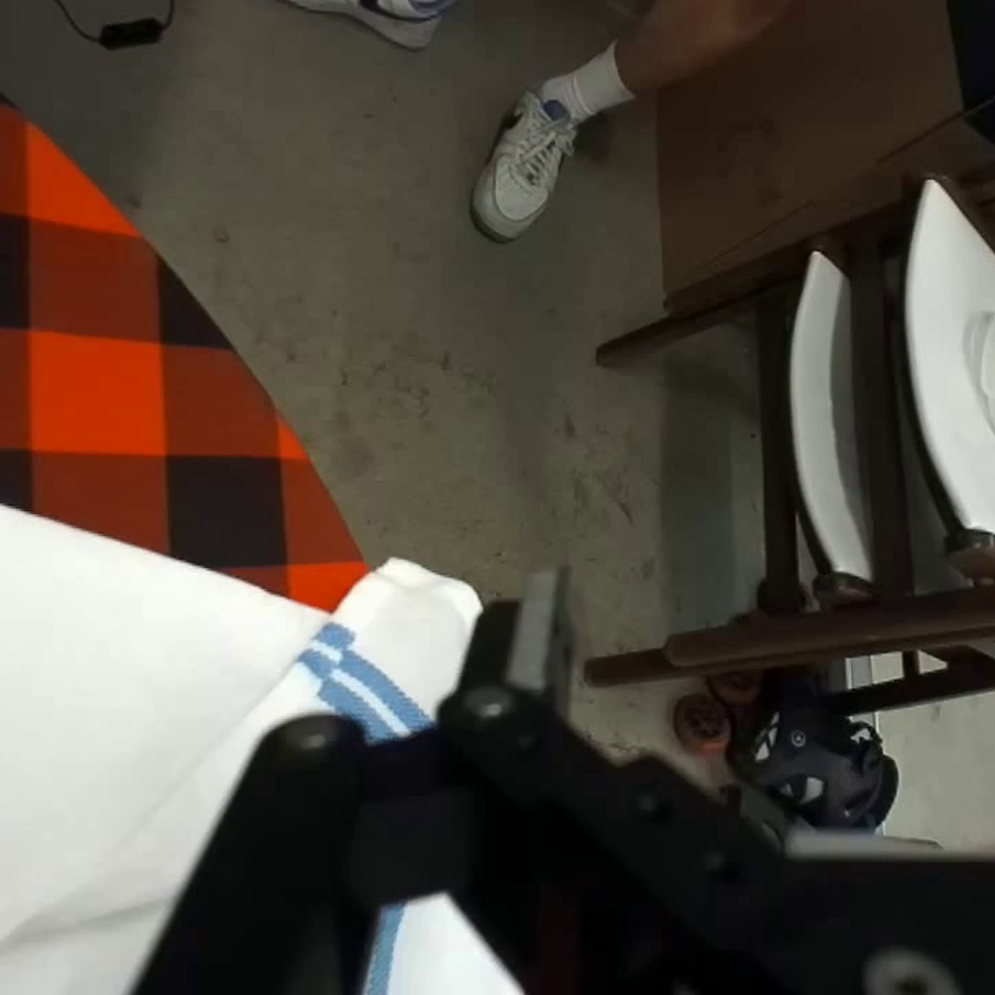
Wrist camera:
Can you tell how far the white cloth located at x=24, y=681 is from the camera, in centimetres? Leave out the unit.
29.4
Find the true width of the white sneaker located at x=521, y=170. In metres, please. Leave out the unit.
0.098
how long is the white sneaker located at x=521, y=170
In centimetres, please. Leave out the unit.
22.5
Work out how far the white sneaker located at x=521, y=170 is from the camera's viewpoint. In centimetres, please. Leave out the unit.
146.5
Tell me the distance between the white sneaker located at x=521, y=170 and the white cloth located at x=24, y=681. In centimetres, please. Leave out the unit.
128.4
